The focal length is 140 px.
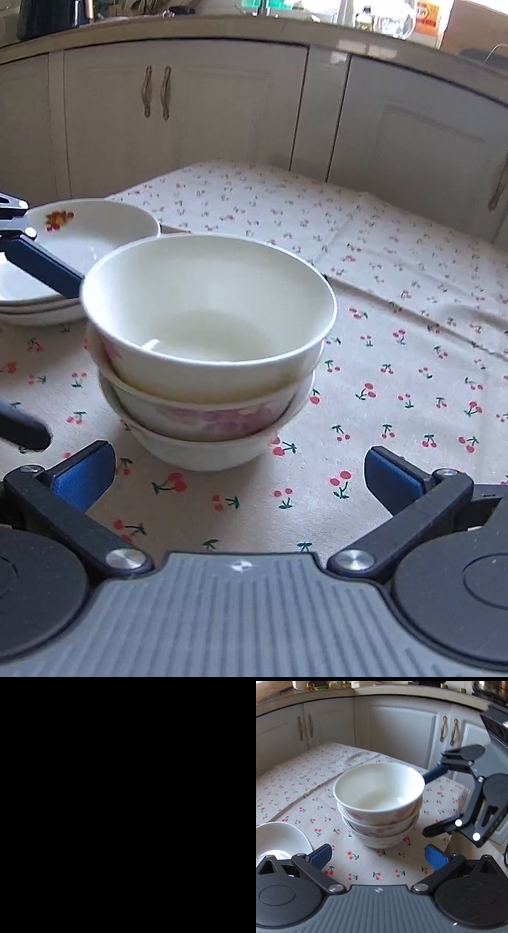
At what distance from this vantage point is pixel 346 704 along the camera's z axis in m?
0.76

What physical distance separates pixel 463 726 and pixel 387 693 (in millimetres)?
436

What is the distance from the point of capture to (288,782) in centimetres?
35.4

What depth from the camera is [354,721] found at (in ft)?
2.92

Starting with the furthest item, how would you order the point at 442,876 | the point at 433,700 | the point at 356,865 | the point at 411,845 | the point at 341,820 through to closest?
1. the point at 433,700
2. the point at 341,820
3. the point at 411,845
4. the point at 356,865
5. the point at 442,876

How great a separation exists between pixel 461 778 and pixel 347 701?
85.4 centimetres

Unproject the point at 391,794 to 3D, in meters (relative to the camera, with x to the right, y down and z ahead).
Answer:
(0.015, -0.020, 0.224)

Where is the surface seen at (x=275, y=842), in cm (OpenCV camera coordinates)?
(-17.3, 5.7, 18.4)

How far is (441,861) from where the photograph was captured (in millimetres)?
105

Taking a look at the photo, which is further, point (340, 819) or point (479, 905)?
point (340, 819)

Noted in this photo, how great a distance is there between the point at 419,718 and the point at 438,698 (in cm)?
16.5

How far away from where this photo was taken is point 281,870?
62 mm

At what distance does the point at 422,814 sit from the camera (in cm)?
26.9

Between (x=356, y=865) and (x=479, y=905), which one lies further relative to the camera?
(x=356, y=865)

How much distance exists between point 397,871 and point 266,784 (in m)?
0.46

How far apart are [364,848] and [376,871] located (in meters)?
0.04

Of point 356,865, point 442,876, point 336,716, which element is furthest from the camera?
point 336,716

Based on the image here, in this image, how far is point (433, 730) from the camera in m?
0.65

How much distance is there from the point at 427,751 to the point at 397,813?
2.360 ft

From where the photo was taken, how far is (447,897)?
0.05m

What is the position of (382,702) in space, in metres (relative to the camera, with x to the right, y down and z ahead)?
(0.008, -0.625, 0.698)

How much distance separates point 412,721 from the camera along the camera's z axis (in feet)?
2.23

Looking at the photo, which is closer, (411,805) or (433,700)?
(411,805)
